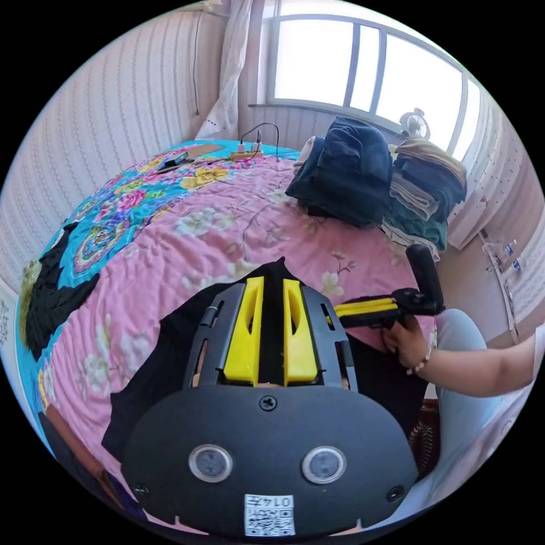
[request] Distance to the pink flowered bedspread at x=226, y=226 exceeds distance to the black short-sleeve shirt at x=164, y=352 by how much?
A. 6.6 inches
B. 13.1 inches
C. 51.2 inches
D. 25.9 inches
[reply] A
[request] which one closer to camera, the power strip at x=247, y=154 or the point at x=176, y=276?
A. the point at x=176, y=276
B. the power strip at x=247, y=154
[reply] A
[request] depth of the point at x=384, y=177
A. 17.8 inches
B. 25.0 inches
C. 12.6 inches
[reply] C
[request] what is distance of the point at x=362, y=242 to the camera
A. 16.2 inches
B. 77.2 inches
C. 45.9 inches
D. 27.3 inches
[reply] A
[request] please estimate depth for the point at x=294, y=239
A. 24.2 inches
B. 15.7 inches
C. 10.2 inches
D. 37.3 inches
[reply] B
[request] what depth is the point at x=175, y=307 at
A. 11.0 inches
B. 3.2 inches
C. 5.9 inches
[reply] A
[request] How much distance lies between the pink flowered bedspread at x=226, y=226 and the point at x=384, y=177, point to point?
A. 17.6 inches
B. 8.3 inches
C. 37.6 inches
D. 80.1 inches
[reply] A
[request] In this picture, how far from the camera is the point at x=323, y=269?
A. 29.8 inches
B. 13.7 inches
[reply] B
